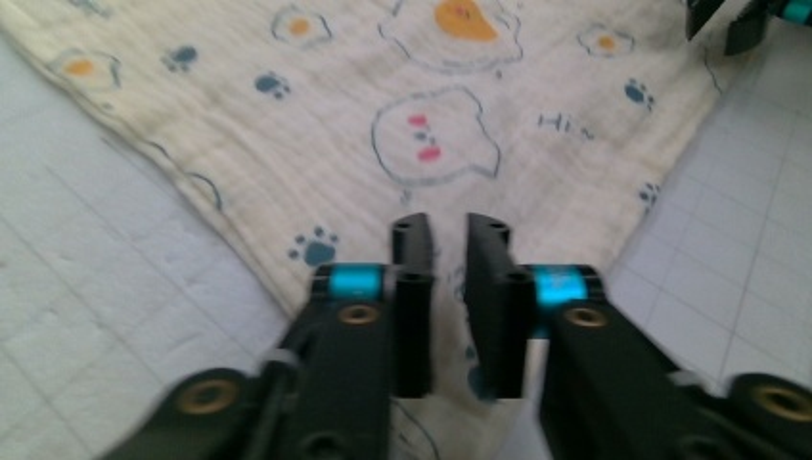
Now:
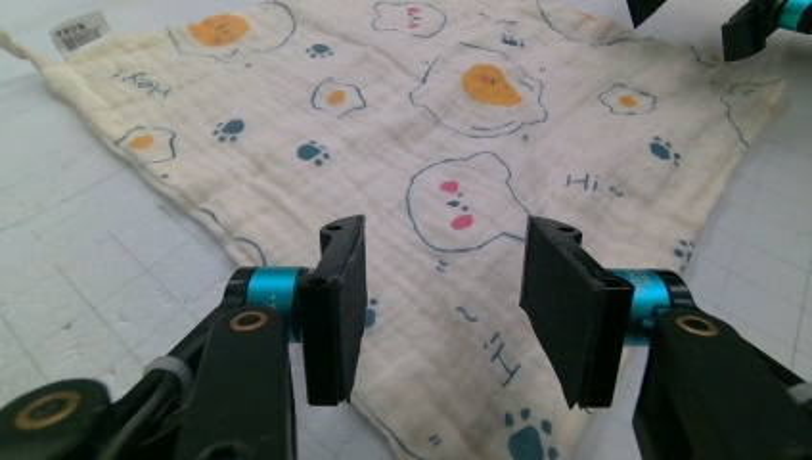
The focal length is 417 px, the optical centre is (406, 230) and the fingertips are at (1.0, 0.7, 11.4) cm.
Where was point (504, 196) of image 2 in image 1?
[474, 131]
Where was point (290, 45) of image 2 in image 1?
out of view
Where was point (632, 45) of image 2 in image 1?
out of view
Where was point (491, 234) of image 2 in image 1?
[459, 167]
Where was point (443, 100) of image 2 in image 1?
[414, 33]
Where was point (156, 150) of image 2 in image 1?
[96, 77]
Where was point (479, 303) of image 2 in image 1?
[444, 235]
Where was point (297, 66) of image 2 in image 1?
out of view
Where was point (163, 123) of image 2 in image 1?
[104, 48]
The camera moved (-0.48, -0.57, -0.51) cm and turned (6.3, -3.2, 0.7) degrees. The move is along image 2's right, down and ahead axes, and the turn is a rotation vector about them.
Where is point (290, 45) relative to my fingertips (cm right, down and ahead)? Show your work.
In image 1: out of view, so can't triangulate
Depth by eye: about 25.5 cm
Right of the camera = (x - centre x) * depth / focal length = (290 - 406) * 25.5 / 417 = -7.1 cm
Down from the camera = (y - centre y) * depth / focal length = (45 - 230) * 25.5 / 417 = -11.3 cm
From the fingertips = (right, down, depth) - fingertips = (-7.1, -11.3, 25.5) - (1.0, 0.7, 11.4) = (-8.1, -12.0, 14.1) cm
Would the fingertips close on that exact spot? no
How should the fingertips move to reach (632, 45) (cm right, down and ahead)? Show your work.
In image 1: out of view, so can't triangulate
Depth by eye: about 27.5 cm
Right of the camera: about 15.1 cm
Down from the camera: about -12.3 cm
From the fingertips = (right, down, depth) - fingertips = (15.1, -12.3, 27.5) - (1.0, 0.7, 11.4) = (14.1, -13.0, 16.1) cm
Would the fingertips close on that exact spot? no
